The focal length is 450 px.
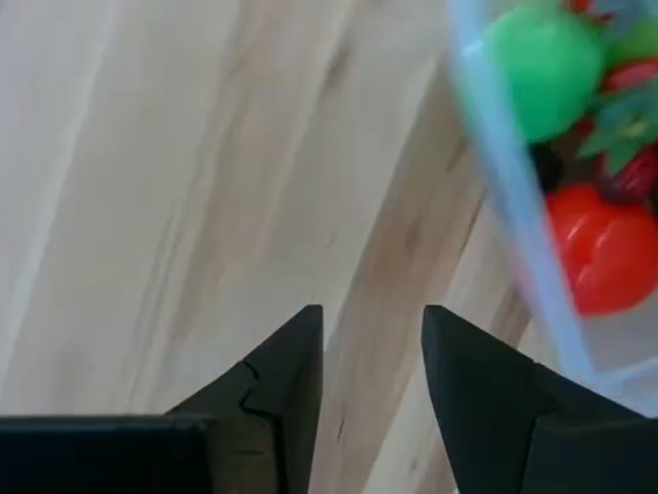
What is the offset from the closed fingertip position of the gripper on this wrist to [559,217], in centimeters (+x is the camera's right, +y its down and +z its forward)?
(7.5, -3.1, 5.8)

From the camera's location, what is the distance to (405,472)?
0.720ft

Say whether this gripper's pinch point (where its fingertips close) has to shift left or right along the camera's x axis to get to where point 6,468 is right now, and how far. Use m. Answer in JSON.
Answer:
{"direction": "left", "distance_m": 0.039}

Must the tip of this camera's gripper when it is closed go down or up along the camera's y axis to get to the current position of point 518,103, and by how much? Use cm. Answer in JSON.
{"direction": "up", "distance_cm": 7.1}

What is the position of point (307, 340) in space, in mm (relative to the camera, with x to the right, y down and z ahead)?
(-4, 18, 83)

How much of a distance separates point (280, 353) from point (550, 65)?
0.442 ft

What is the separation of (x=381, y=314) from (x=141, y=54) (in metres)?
0.159

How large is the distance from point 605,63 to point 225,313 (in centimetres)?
18.2

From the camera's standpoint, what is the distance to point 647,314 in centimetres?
21.2

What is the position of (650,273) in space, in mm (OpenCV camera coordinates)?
(123, 10, 164)

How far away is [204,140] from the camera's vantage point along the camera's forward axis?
0.664 feet

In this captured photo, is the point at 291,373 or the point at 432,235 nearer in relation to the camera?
the point at 291,373

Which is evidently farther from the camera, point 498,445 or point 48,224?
point 48,224

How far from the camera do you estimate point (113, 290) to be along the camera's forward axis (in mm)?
210

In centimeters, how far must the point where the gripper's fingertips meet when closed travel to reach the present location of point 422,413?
12.7

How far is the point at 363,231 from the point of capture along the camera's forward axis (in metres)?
0.205

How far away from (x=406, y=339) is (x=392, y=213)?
0.060 meters

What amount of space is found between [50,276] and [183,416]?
0.210 metres

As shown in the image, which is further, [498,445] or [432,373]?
[432,373]

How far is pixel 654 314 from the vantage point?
0.212 metres

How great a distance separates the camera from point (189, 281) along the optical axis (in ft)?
0.678

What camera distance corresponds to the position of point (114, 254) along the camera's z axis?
208 millimetres

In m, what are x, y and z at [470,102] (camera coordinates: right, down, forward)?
(0.065, -0.066, 0.201)

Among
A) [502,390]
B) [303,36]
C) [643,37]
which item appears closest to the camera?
[502,390]

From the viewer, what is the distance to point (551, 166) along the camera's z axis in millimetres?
175

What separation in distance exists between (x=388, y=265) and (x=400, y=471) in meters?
0.105

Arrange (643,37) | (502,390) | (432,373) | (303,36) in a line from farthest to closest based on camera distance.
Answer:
(303,36), (643,37), (432,373), (502,390)
